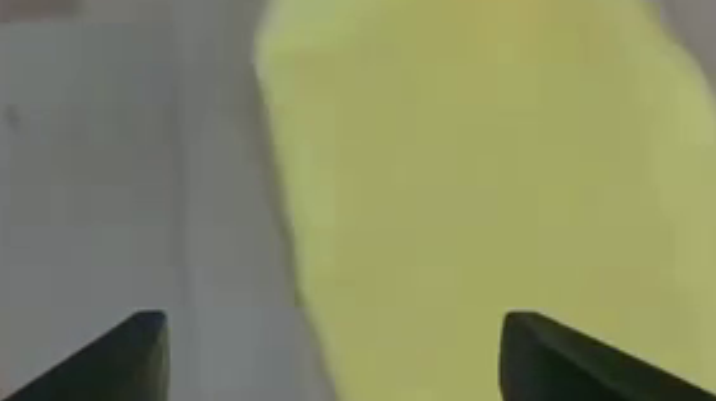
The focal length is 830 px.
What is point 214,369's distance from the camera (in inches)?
13.19

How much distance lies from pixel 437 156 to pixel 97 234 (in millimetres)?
151

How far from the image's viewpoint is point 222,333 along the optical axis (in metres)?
0.339

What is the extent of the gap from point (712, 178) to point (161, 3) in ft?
0.825

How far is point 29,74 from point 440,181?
0.193 m

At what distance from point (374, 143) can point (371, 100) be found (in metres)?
0.020

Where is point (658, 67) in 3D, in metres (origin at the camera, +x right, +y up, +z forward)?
(0.128, 0.057, 0.373)

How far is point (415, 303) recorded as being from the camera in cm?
34.4

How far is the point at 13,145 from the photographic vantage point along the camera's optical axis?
358 millimetres

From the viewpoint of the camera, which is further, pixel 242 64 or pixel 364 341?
pixel 242 64

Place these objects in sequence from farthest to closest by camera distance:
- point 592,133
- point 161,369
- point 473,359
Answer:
point 592,133 → point 473,359 → point 161,369

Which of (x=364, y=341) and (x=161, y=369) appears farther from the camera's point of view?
(x=364, y=341)

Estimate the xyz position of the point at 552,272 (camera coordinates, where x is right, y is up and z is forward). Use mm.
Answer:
(78, -30, 349)

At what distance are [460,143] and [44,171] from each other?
0.183 metres

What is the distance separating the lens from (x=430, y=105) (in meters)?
0.366

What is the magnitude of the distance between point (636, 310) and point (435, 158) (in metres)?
0.101

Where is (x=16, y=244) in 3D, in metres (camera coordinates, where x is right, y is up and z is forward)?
(-0.149, -0.019, 0.346)

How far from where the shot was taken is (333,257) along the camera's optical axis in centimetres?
34.8

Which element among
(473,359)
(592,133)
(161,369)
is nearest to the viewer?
(161,369)

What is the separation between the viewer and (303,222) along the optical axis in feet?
1.155

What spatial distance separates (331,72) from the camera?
369 mm

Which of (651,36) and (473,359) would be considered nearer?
(473,359)

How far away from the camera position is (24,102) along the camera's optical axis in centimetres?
36.4
